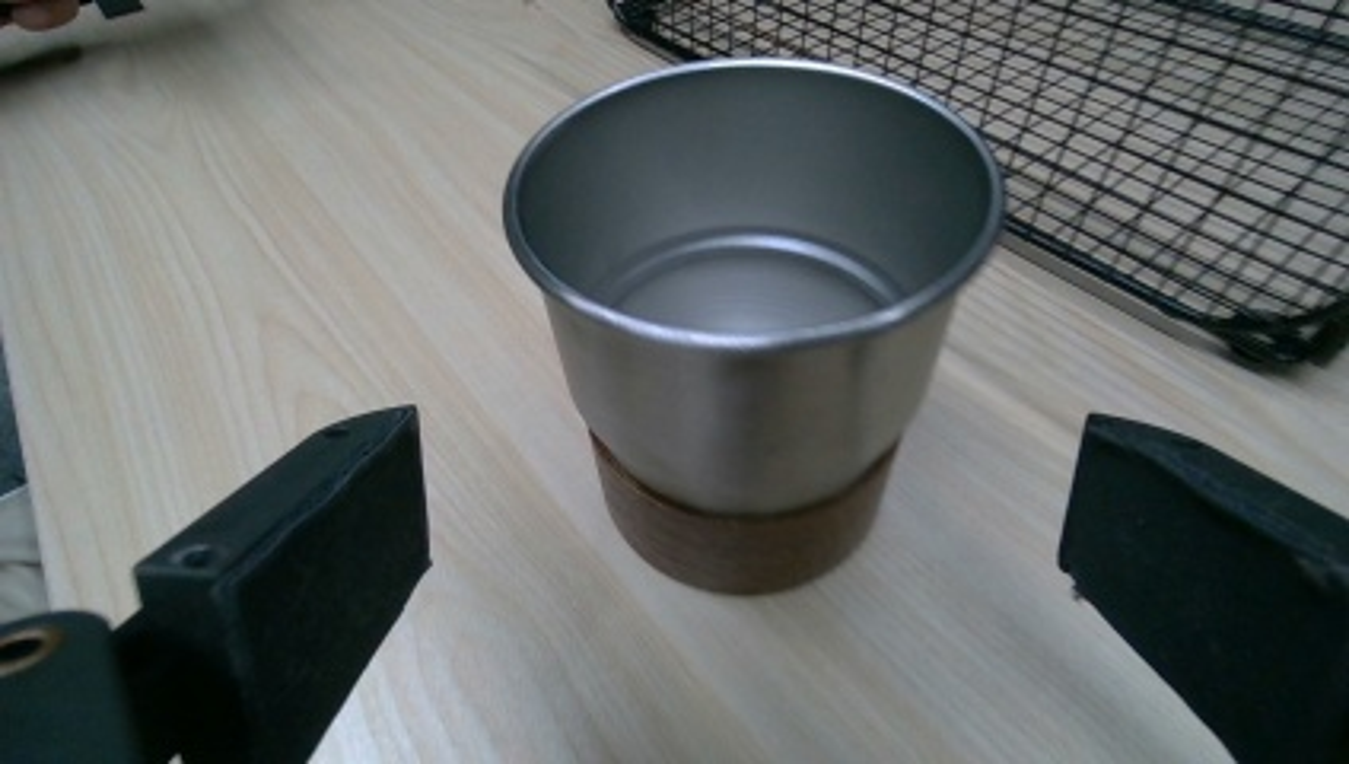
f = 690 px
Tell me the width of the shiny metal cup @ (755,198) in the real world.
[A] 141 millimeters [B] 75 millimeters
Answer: B
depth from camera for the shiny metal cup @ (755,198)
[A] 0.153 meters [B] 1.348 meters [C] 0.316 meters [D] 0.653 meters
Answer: A
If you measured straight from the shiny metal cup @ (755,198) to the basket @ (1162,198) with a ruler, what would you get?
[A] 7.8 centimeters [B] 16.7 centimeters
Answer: B
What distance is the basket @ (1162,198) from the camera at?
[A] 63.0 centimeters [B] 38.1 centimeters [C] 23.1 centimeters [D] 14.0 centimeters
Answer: C
